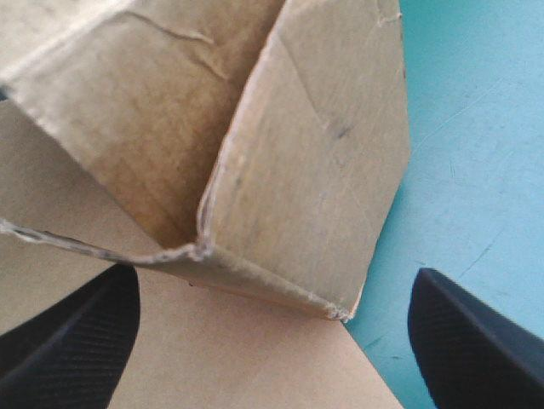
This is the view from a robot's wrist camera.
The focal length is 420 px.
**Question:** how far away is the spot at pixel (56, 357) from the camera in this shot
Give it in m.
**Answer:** The camera is 0.08 m from the spot at pixel (56, 357).

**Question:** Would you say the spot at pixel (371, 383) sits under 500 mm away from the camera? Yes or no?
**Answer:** yes

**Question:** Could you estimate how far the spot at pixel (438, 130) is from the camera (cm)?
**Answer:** 28 cm, roughly.

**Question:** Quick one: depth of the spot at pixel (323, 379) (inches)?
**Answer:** Around 9 in.

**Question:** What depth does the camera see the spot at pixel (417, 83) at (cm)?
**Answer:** Approximately 29 cm.

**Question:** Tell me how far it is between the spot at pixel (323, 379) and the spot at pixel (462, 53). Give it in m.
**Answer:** Close to 0.23 m.

